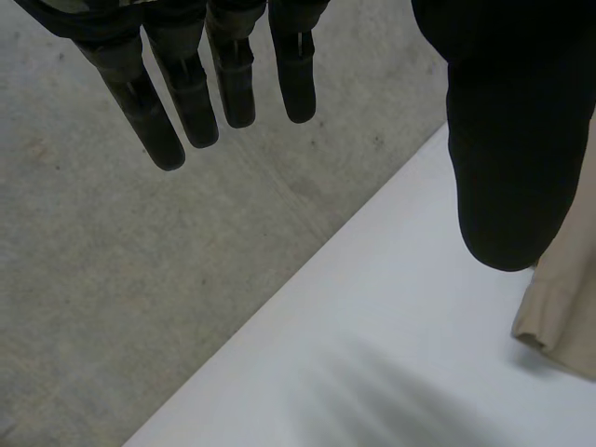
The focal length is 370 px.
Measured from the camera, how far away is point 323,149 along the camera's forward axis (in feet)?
2.227

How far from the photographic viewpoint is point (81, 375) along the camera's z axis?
54.6 centimetres

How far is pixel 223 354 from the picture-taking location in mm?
590

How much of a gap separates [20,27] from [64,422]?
1.888ft

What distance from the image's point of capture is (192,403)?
1.749 ft

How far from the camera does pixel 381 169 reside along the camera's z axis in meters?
0.723

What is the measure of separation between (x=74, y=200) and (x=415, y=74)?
0.671 m

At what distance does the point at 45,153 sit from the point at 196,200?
22.2 cm

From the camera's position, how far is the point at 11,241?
0.514 metres

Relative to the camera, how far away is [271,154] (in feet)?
2.112

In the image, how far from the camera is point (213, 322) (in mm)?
613

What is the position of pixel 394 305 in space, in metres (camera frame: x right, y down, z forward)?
(0.112, 0.093, 0.428)

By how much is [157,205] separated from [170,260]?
90mm

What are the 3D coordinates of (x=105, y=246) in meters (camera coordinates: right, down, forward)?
(-0.295, 0.030, 0.555)

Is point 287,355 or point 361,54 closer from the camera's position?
point 287,355

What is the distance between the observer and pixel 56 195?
531 millimetres

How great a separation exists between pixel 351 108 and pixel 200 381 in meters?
0.548

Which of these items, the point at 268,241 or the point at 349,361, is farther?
the point at 268,241

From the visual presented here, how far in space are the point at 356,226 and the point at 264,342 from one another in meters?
0.251

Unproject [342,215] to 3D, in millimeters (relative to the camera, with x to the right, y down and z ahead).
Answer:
(82, -21, 694)

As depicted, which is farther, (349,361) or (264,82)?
(264,82)
